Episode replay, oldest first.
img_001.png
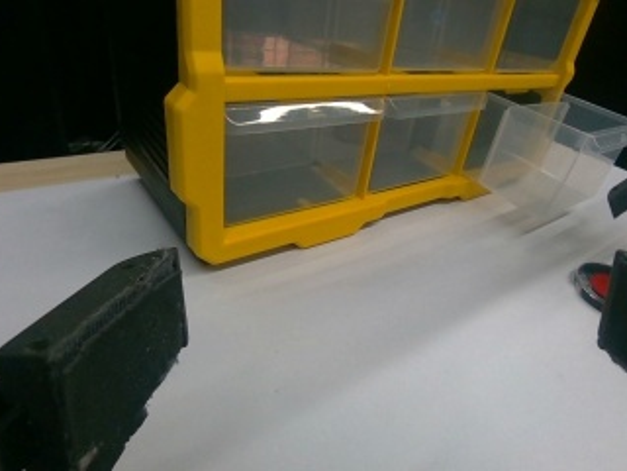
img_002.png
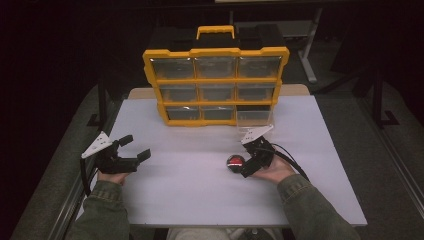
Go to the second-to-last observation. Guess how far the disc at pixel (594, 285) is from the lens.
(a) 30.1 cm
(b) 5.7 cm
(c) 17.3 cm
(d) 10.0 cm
a
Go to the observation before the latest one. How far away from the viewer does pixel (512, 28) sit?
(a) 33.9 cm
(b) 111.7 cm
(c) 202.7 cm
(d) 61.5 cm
a
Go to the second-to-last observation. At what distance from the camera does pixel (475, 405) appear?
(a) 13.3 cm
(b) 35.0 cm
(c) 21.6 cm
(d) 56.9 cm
c
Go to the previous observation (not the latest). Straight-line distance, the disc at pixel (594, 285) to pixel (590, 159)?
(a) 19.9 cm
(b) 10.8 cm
b
